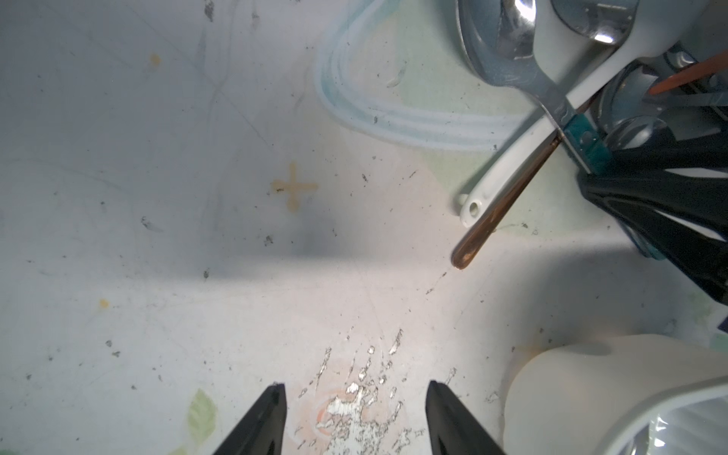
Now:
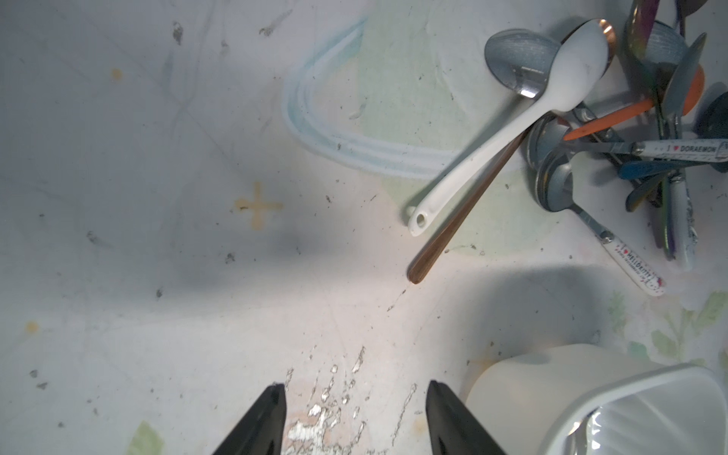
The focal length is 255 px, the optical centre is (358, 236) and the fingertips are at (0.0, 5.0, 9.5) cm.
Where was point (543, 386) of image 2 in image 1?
[602, 381]
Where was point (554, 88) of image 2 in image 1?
[642, 29]
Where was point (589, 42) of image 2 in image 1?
out of view
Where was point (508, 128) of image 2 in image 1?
[581, 87]
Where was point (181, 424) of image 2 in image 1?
[231, 393]
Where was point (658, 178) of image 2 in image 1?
out of view
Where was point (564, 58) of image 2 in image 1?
out of view
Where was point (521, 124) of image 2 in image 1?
[597, 80]
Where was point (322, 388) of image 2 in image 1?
[359, 367]
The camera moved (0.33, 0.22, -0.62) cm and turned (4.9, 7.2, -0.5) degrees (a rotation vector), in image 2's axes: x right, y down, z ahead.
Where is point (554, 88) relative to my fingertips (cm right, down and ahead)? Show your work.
Match in image 1: (642, 29)
Lens distortion: small
Corrected for the turn = (642, 29) rotated by (-4.9, -7.2, 0.5) degrees = (567, 85)
Disparity in x = 567 - 554 = 13 px
Pixels from centre = 567 - 358 = 209 px
Depth = (focal length × move right - pixels from centre × move ahead) / disparity = (255 × 0.33 - 209 × (-0.62)) / 13 = (84.15 - (-129.58)) / 13 = 213.73 / 13 = 16.4 cm
Right of the camera ≈ 12.6 cm
Down from the camera ≈ -8.9 cm
From the fingertips = (right, down, depth) - fingertips = (12.6, -8.9, 16.4) - (0.0, 5.0, 9.5) = (12.6, -13.9, 6.9) cm
Between the fingers? no
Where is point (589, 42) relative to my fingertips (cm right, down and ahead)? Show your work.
Match in image 1: out of view, so can't triangulate
Depth ≈ 16.0 cm
Right of the camera ≈ 14.5 cm
Down from the camera ≈ -11.5 cm
From the fingertips = (right, down, depth) - fingertips = (14.5, -11.5, 16.0) - (0.0, 5.0, 9.5) = (14.5, -16.5, 6.5) cm
Between the fingers? no
